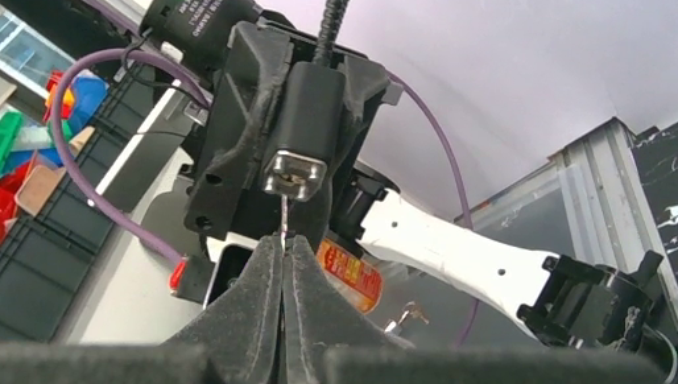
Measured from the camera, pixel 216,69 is 12.4in away.
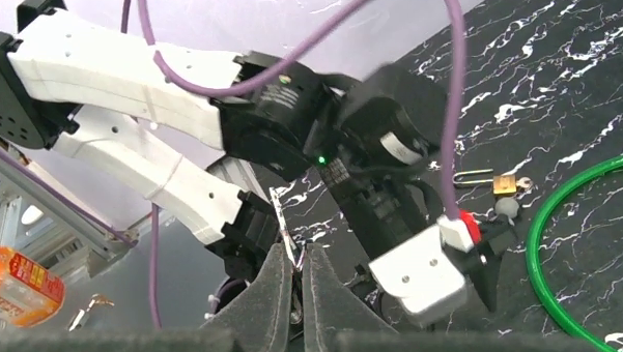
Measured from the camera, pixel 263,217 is 20.6in away.
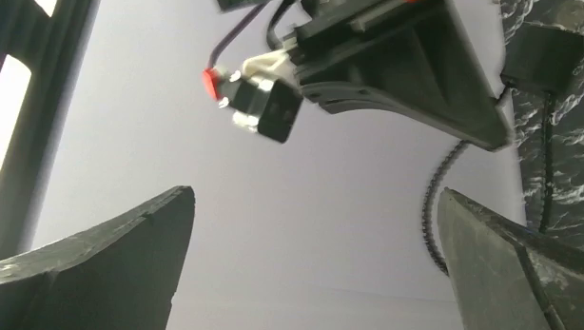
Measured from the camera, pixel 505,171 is 34.6in away.
